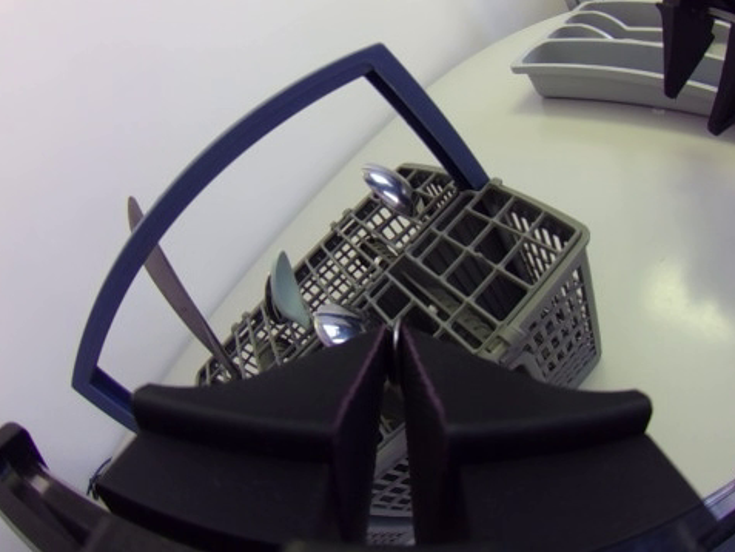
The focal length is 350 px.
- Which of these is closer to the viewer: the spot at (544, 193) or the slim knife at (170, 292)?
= slim knife at (170, 292)
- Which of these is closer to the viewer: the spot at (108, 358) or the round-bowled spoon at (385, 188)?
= round-bowled spoon at (385, 188)
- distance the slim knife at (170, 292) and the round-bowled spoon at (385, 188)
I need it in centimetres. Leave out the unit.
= 12.7
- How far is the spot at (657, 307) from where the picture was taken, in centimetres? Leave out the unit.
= 17.1
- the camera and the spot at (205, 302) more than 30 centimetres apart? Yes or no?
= Yes
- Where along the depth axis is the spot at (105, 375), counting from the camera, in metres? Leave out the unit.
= 0.135
